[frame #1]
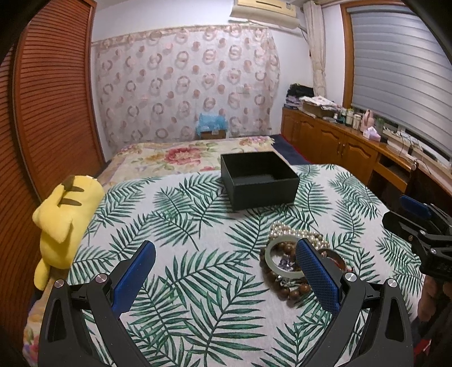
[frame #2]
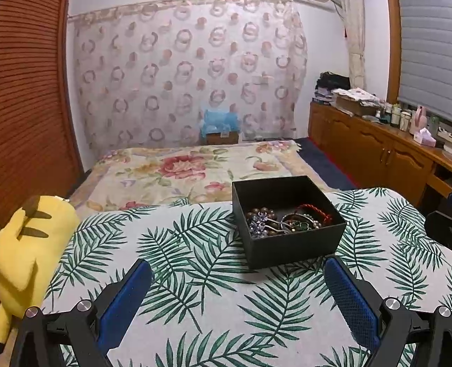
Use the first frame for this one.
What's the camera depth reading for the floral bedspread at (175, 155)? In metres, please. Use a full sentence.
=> From where the picture was taken, the floral bedspread at (175, 155) is about 1.2 m away.
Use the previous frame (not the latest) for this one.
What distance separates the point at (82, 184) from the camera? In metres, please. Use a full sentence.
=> Looking through the camera, the point at (82, 184) is about 0.5 m away.
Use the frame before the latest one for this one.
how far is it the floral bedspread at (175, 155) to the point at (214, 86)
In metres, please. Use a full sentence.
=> As the crow flies, the floral bedspread at (175, 155) to the point at (214, 86) is 1.2 m.
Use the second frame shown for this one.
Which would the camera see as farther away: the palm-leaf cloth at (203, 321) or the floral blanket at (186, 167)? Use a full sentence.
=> Of the palm-leaf cloth at (203, 321) and the floral blanket at (186, 167), the one sitting further away is the floral blanket.
